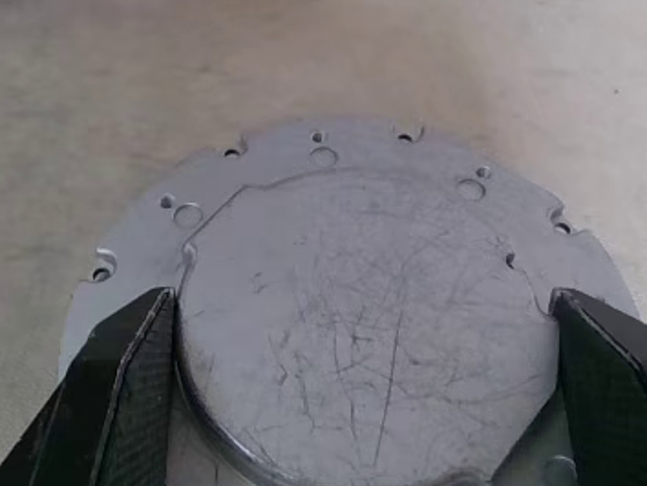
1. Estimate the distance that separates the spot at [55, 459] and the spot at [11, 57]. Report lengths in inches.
Straight line: 5.6 inches.
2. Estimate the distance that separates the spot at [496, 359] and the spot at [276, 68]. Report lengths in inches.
Straight line: 4.3 inches.
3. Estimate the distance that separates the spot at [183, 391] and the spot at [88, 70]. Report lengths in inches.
Straight line: 4.4 inches.
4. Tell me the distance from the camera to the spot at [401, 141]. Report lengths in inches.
4.9 inches from the camera.
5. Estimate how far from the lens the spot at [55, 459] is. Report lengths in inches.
Maybe 2.7 inches.
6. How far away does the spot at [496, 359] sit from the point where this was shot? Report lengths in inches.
Approximately 3.9 inches.
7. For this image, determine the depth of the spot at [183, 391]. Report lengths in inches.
Estimated at 3.9 inches.
